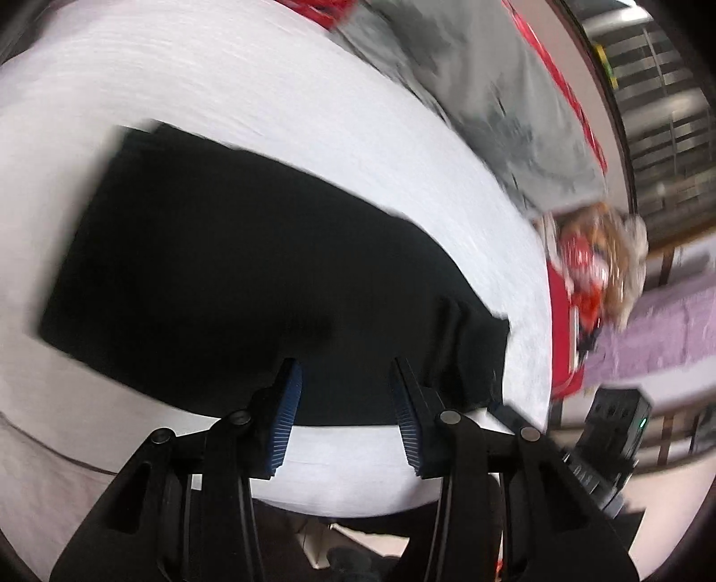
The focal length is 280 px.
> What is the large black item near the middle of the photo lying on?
A white sheet
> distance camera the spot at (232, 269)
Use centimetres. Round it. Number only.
13
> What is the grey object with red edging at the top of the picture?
It looks like a pillow or cushion.
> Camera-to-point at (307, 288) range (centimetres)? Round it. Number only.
16
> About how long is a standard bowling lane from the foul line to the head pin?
It is about 18 metres, or 60 feet, long.
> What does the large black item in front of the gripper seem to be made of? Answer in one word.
Fabric
